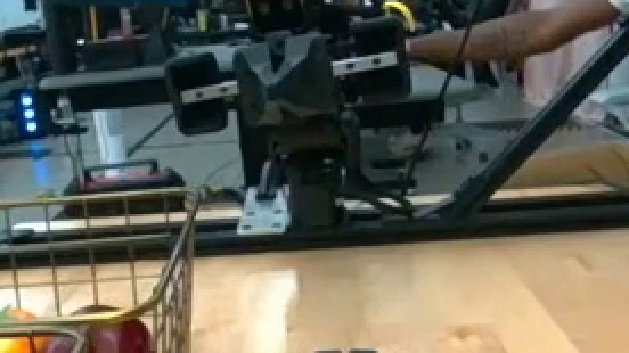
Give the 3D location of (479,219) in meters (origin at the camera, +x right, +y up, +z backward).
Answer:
(0.151, -0.041, -0.687)

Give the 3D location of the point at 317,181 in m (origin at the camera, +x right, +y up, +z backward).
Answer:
(0.002, -0.006, -0.693)

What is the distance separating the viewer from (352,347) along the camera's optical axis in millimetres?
485

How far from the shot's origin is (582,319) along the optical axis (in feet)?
1.653

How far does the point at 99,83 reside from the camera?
3.009ft

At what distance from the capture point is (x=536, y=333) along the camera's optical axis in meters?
0.489

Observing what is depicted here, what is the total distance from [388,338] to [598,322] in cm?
14.2

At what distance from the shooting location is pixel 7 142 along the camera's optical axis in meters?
3.497

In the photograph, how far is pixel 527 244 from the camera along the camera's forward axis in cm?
64.4

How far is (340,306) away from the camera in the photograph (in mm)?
545

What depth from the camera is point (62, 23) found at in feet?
3.079

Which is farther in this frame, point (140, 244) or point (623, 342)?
point (140, 244)

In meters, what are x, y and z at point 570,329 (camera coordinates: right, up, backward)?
(0.171, -0.103, -0.493)

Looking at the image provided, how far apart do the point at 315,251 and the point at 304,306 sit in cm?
11.7

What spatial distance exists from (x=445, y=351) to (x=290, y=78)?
0.223m

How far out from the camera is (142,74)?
0.917 metres

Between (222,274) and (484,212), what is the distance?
25.9 cm

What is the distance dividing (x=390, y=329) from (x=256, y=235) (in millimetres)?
211

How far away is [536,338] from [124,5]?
781mm
